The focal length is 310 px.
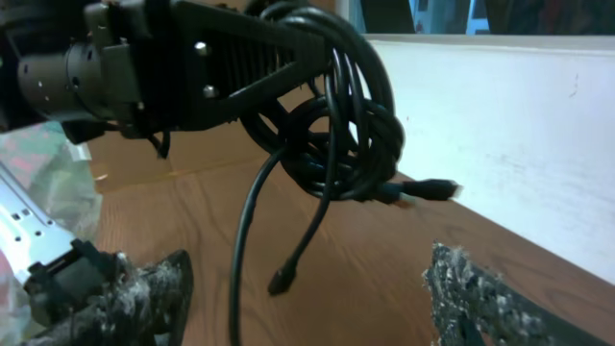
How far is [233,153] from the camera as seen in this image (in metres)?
1.047

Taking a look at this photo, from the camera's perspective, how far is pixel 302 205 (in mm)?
793

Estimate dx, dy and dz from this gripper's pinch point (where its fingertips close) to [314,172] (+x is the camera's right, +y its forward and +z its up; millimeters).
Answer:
(6, 95, 34)

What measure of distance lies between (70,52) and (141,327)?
0.620ft

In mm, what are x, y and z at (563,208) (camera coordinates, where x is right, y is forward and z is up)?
(467, 557, -66)

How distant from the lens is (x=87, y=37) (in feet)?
0.653

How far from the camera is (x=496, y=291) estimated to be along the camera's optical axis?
67mm

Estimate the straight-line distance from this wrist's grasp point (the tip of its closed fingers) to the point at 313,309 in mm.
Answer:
447

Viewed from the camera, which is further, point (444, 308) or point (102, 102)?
point (102, 102)

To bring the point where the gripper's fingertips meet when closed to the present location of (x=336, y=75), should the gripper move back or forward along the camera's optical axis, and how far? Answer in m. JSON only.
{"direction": "forward", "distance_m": 0.060}

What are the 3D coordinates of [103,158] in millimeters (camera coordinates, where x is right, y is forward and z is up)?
(-589, 905, 40)

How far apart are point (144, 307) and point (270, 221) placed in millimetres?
670

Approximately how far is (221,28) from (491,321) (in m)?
0.157

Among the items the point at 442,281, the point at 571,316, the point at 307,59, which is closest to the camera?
the point at 442,281

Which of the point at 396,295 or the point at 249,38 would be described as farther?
the point at 396,295

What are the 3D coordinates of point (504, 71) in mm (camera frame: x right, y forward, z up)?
(385, 598, 194)

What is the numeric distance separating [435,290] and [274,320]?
0.449 meters

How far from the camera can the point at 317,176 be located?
0.190 meters

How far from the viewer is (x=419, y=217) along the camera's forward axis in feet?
2.342

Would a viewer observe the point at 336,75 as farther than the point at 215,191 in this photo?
No

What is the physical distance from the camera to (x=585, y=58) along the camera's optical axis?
0.484m

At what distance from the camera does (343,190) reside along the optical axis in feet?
0.610

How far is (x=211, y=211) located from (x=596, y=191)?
2.521 feet

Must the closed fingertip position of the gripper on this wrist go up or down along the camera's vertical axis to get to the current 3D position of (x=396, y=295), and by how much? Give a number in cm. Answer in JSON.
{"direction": "down", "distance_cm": 17.2}

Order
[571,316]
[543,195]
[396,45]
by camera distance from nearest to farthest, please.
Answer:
[571,316] < [543,195] < [396,45]

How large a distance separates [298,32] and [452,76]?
26.21 inches

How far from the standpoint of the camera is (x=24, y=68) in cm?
19.7
